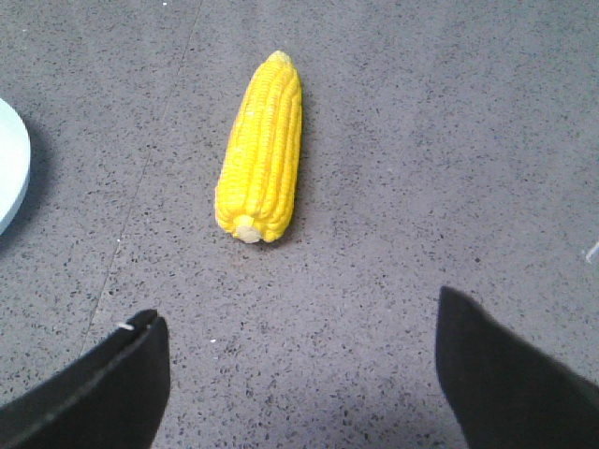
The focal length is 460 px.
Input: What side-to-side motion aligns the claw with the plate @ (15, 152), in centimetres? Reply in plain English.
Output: The TCP must translate sideways to align with the plate @ (15, 152), by 20.6 cm to the left.
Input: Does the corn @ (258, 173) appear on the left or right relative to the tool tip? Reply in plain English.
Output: The corn @ (258, 173) lies to the gripper's left.
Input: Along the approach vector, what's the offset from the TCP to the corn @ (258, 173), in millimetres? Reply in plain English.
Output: The gripper's remaining advance to be level with the corn @ (258, 173) is 179 mm.
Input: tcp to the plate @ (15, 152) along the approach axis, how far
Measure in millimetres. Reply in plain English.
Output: Measured along the approach axis, the fingertips are short of the plate @ (15, 152) by 228 mm.
